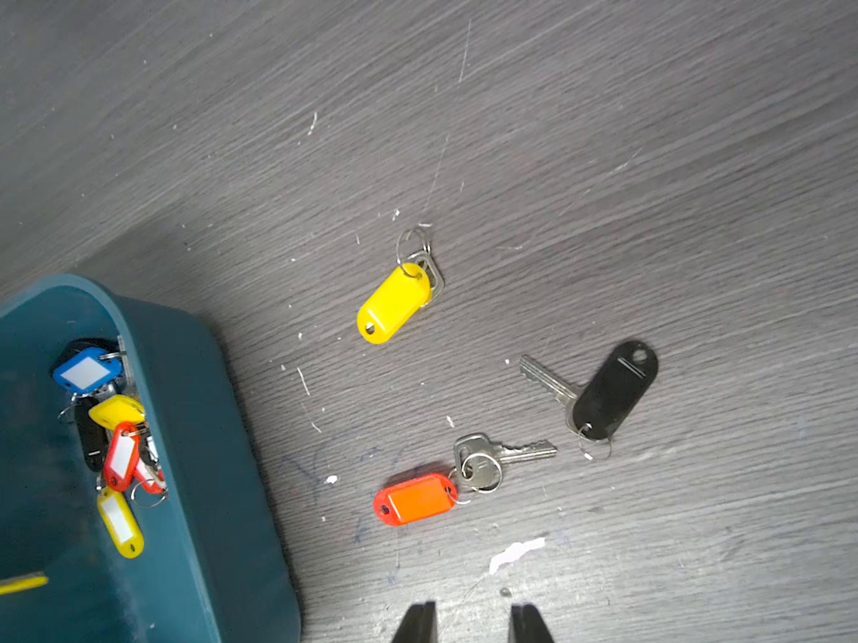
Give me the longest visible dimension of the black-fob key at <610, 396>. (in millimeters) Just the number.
50
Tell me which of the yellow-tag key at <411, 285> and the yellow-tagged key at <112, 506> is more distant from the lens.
yellow-tagged key
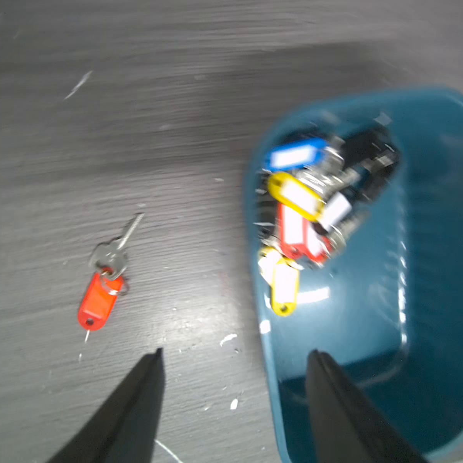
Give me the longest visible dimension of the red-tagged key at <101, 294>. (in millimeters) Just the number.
41
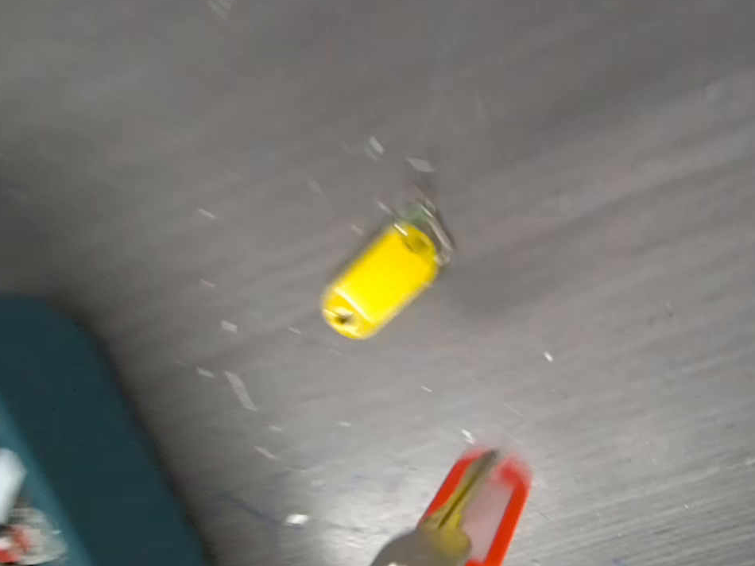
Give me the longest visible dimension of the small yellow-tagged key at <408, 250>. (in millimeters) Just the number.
55
